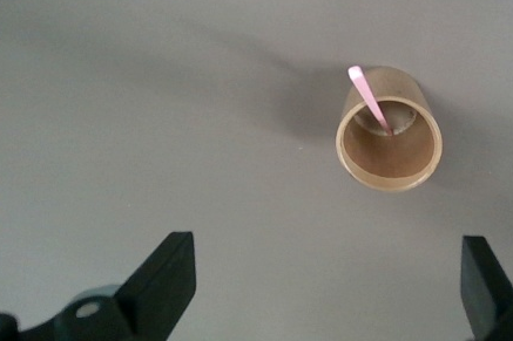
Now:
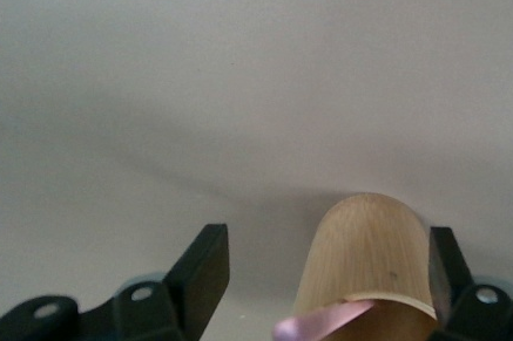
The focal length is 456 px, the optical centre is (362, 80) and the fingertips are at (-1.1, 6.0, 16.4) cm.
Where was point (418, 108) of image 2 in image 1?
[420, 10]
